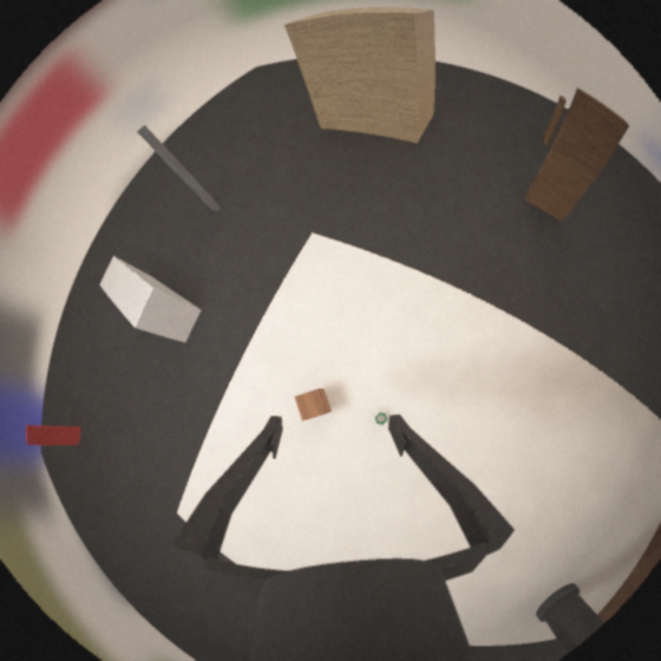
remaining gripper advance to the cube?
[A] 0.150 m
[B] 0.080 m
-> B
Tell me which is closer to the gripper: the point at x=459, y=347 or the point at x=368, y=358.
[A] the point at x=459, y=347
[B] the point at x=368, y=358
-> B
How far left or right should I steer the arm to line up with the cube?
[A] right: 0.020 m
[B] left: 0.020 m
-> B
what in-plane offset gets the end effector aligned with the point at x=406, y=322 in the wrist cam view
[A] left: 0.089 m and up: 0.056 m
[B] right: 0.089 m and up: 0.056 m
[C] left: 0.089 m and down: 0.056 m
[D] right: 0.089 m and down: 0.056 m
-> B
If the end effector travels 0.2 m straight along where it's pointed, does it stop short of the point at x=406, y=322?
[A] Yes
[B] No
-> B
